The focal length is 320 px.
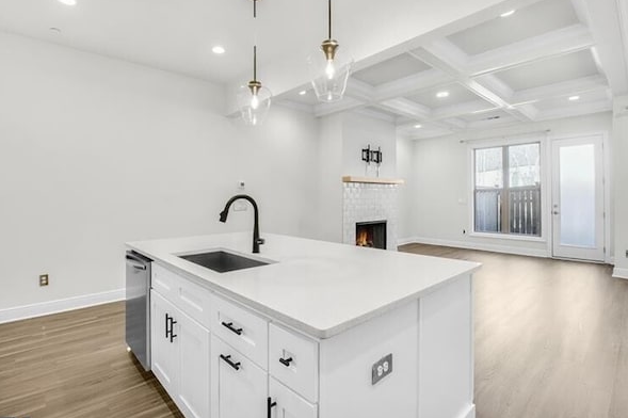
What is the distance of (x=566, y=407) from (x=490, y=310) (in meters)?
1.59

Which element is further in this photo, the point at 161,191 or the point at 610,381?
the point at 161,191

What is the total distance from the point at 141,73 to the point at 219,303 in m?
3.58

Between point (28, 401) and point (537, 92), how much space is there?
21.4 ft

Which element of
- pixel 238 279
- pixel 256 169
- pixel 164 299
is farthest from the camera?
pixel 256 169

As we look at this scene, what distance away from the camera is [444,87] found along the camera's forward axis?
479 centimetres

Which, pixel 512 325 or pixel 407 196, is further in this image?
pixel 407 196

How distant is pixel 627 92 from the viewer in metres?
4.51

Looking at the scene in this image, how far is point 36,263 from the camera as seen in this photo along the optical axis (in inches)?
125

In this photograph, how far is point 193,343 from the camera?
1.52 meters

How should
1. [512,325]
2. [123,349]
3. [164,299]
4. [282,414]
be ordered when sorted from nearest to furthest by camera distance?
[282,414] < [164,299] < [123,349] < [512,325]

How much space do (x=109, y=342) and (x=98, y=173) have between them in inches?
74.1

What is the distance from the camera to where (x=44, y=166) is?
10.5 feet

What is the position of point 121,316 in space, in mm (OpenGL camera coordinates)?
(-1946, -1080, -3193)

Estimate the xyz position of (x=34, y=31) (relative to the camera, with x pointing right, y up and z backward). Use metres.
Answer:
(-2.65, 1.68, -3.01)

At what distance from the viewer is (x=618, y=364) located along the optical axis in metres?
2.32

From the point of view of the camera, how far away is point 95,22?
2.89 m

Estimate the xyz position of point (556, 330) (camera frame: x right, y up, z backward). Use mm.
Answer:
(2122, -1065, -2896)

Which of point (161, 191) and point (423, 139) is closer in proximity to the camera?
point (161, 191)

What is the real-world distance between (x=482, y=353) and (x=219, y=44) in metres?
3.69

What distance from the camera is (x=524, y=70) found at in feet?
14.2

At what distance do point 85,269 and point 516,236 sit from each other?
24.3ft

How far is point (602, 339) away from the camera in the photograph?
2.71 meters
